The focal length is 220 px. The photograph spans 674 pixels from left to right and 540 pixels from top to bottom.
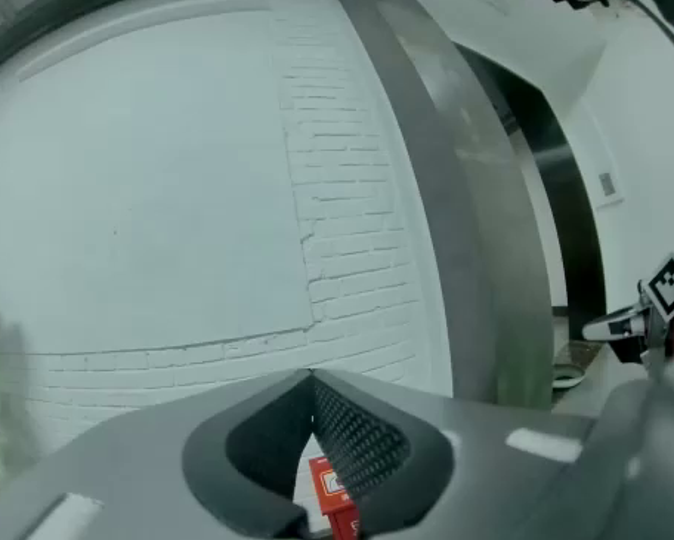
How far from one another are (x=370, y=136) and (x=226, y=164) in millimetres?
502

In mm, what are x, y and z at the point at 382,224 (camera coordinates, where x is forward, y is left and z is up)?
(697, -144, 146)

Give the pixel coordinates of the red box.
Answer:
(330, 490)

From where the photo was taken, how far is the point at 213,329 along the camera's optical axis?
51.4 cm

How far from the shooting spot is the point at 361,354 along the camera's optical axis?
2.057 feet

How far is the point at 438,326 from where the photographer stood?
71.9cm

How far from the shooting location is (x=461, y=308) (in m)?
0.682

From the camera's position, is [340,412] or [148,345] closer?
[340,412]

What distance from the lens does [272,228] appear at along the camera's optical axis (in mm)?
591

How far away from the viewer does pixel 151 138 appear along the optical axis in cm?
50.1

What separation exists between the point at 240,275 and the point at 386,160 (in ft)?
2.031

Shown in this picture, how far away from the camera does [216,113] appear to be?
57.3 centimetres

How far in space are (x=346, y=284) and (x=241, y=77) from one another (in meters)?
0.828

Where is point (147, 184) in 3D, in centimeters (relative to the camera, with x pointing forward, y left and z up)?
(49.1, 54.3, 24.8)

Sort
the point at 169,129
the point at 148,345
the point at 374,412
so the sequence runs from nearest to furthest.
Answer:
the point at 374,412
the point at 148,345
the point at 169,129

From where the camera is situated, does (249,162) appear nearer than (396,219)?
Yes

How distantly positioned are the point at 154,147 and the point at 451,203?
37.01 inches

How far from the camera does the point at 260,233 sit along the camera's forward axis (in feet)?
1.902
